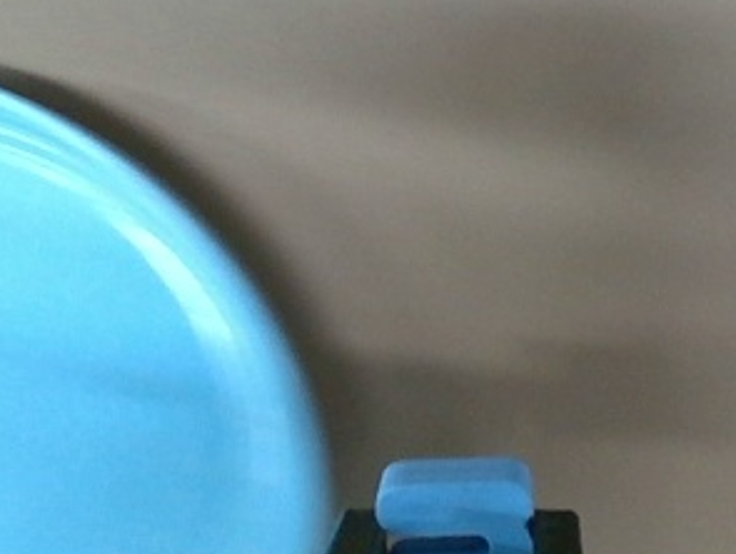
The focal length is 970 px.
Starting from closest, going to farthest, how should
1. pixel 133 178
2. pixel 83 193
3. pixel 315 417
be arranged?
pixel 133 178
pixel 83 193
pixel 315 417

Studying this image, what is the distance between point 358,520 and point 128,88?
0.401 feet

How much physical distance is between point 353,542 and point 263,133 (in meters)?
0.109

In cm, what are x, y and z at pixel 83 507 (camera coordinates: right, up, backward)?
(-7.3, -6.0, -27.2)

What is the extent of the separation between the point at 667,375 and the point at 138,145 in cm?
13.8

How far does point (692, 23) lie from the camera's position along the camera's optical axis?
0.199 m

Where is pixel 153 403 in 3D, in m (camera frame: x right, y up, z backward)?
(-0.052, -0.031, -0.254)

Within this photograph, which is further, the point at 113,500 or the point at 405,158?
the point at 113,500

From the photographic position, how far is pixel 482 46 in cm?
21.1

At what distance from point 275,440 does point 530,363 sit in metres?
0.063

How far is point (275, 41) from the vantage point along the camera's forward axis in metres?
0.221

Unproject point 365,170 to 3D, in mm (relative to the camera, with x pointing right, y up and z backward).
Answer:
(0, 25, -227)

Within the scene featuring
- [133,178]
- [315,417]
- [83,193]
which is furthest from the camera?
[315,417]

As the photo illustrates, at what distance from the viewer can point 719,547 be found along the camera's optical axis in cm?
24.6

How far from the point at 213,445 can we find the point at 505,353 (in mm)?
77

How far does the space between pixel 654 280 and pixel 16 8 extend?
0.526 ft

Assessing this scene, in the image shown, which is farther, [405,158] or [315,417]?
[315,417]

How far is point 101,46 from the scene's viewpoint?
0.754 ft

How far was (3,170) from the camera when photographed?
23.8 cm

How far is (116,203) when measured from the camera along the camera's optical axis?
0.229 metres

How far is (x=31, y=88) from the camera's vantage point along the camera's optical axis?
237 mm

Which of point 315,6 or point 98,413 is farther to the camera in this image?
point 98,413

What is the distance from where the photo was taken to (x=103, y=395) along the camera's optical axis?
257 millimetres
